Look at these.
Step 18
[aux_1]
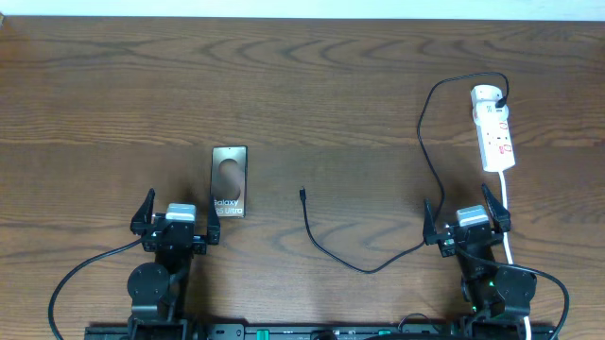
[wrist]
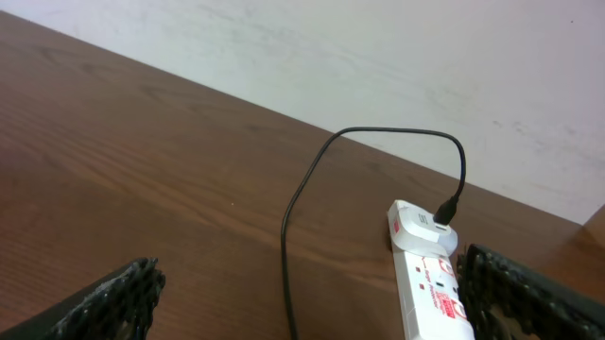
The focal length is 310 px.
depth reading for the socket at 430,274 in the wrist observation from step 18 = 31.7 centimeters.
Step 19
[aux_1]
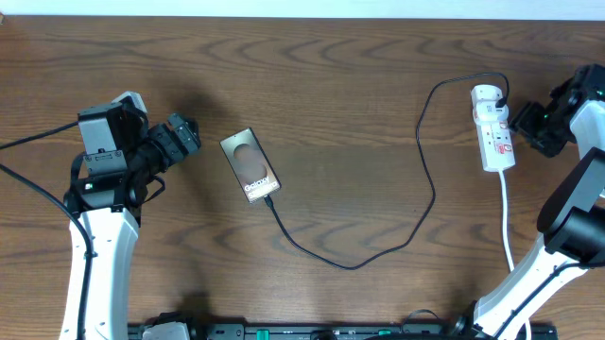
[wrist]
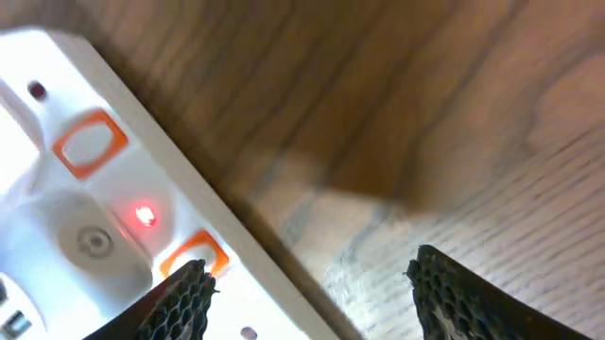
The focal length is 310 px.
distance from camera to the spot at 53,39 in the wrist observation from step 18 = 57.8 centimeters.
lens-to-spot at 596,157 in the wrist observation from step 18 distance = 55.8 centimeters.
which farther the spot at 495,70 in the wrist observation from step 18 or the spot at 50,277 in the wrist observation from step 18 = The spot at 495,70 in the wrist observation from step 18.
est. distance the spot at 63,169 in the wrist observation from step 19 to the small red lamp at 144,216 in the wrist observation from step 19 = 3.2 centimeters.
